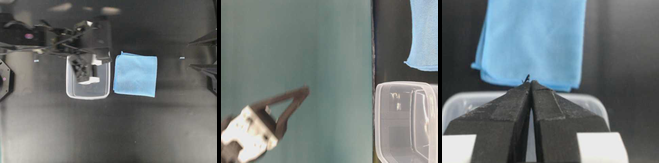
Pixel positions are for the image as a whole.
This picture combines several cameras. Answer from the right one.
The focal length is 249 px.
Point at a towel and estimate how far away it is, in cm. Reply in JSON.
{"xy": [533, 35], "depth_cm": 35.9}
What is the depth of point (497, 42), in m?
0.355
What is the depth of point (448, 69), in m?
0.355
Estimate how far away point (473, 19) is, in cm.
36.8
